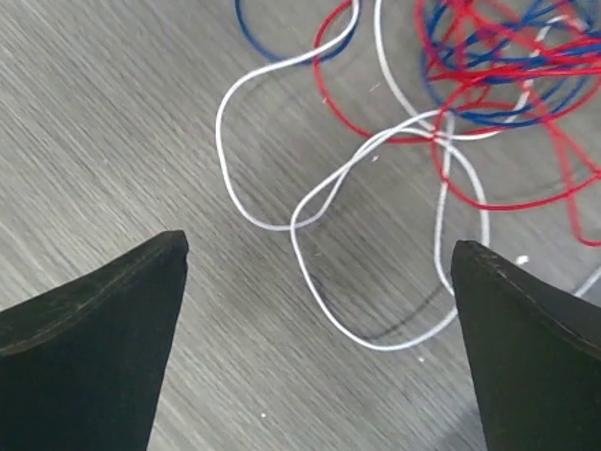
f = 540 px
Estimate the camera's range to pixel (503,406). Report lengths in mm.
Roughly 110 mm.
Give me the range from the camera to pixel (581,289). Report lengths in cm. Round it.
Roughly 24 cm.
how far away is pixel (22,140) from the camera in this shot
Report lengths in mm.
Roughly 243 mm.
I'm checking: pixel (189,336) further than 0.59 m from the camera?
No.
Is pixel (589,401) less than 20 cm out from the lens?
Yes.
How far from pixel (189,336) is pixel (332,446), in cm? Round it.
Roughly 8 cm.
